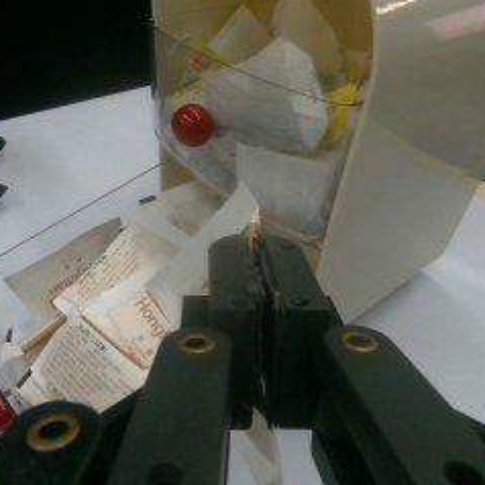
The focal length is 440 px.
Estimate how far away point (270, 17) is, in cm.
21.5
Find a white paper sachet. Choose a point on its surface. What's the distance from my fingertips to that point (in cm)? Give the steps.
Where the fingertips would meet: pixel (244, 266), depth ~ 11.2 cm
White paper sachet: pixel (261, 92), depth ~ 15.8 cm
Forward = object depth - fingertip depth = 15.8 - 11.2 = 4.6 cm
Right of the fingertips ~ 1.0 cm
Down from the fingertips ~ -5.9 cm
Distance = sqrt(forward**2 + right**2 + down**2) = sqrt(4.6**2 + 1.0**2 + (-5.9)**2) = 7.5 cm
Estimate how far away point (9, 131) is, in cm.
44.8
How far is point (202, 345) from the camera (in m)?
0.072
